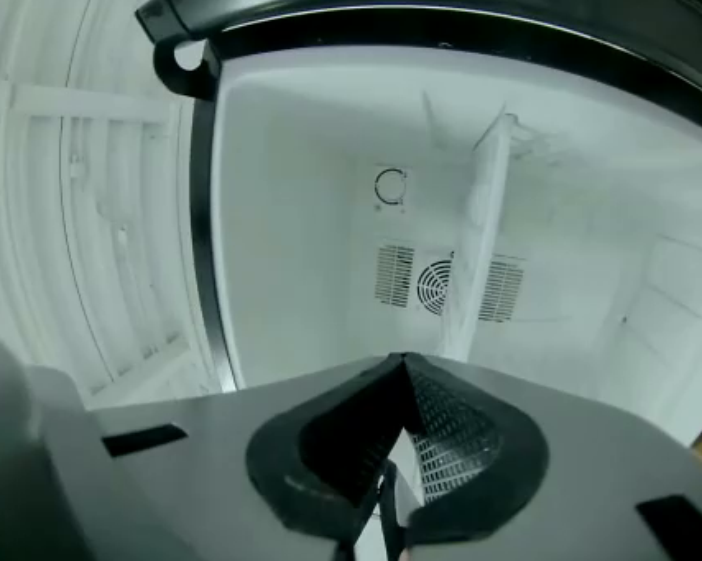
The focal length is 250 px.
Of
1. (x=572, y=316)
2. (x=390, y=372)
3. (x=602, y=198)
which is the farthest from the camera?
(x=572, y=316)

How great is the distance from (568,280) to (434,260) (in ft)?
0.601

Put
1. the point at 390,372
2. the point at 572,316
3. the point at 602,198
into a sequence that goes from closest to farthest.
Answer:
the point at 390,372 < the point at 602,198 < the point at 572,316

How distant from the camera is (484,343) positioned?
325 mm

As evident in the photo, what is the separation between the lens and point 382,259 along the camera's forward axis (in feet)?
1.074

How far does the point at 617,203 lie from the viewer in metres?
0.187

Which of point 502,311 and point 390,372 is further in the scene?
point 502,311

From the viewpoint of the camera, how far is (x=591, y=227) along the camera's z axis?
0.703ft

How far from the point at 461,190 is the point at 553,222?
0.125 meters

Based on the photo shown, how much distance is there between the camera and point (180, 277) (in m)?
1.599

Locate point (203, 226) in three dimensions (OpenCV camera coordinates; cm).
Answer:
(-9.0, -2.9, 14.2)

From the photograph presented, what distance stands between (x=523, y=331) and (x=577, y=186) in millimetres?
209

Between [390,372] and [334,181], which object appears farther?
[334,181]

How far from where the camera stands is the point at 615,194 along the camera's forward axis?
0.185 m

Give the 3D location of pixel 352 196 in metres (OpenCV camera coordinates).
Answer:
(0.000, -0.106, 0.305)

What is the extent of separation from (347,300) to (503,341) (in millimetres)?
232

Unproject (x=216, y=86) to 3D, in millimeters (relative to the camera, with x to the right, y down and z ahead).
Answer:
(-78, -98, 104)

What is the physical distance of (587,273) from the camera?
0.236m

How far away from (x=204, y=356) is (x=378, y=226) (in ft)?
6.726

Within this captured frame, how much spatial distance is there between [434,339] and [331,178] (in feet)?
0.849

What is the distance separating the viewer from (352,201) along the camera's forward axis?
0.308 metres

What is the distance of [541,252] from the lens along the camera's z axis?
251mm

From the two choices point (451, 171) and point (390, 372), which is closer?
point (390, 372)
